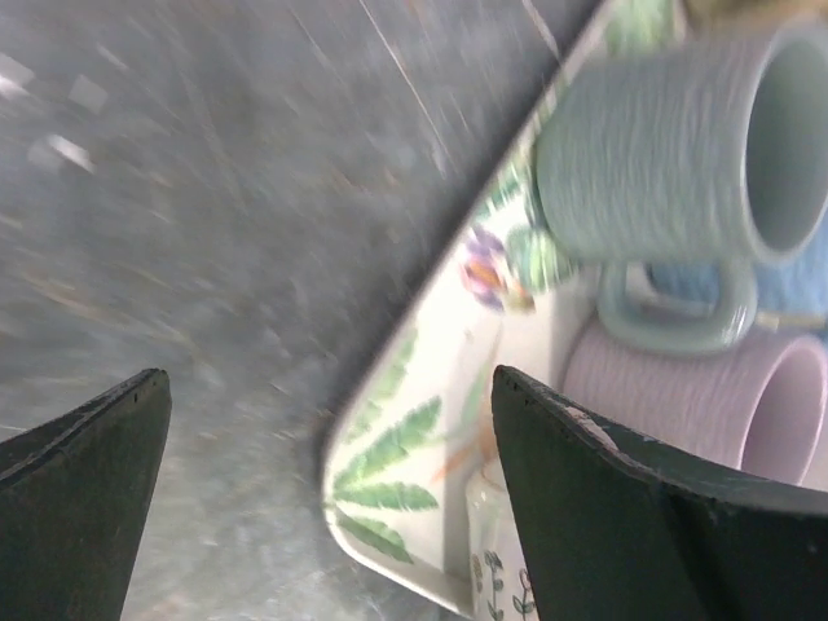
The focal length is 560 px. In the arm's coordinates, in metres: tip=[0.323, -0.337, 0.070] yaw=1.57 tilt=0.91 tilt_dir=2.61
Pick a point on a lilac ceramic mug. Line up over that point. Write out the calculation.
Lilac ceramic mug: pixel (731, 404)
Where the gripper would land: (235, 345)
Gap right in the image ≈ 0.188 m
Gap up in the image ≈ -0.033 m
Image right, in the arm's axes = (cos(yaw), sin(yaw)) = (cos(1.57), sin(1.57)) = (0.001, 1.000)
Image up, in the arm's axes = (-sin(yaw), cos(yaw)) = (-1.000, 0.001)
Move = gap right * image right + gap up * image up = 0.188 * (0.001, 1.000) + (-0.033) * (-1.000, 0.001) = (0.033, 0.188) m
New position = tip + move = (0.323, -0.337) + (0.033, 0.188) = (0.356, -0.149) m
Distance to move = sqrt(0.033^2 + 0.188^2) = 0.191 m
Lined up to begin with (within 0.02 m)? 0.191 >= 0.02, so no
